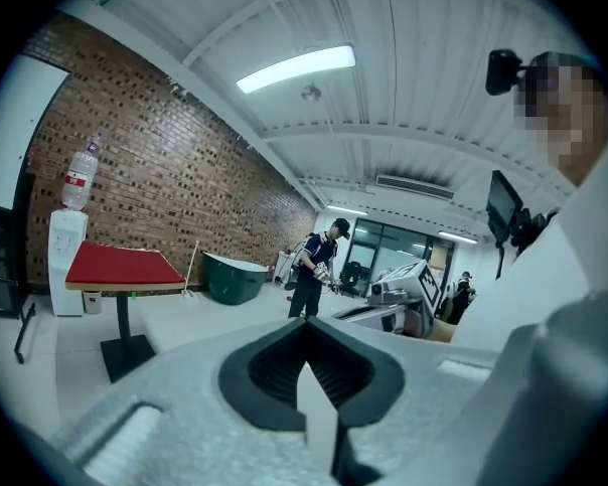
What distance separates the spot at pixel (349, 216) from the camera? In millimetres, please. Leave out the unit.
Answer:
5055
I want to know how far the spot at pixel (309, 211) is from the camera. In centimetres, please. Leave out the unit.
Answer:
502.1
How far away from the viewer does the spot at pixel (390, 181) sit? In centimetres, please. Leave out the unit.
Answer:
242.0
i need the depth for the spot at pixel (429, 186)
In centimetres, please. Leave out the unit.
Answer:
207.8
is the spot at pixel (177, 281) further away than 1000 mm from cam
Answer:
nope
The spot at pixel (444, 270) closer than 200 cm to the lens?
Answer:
nope
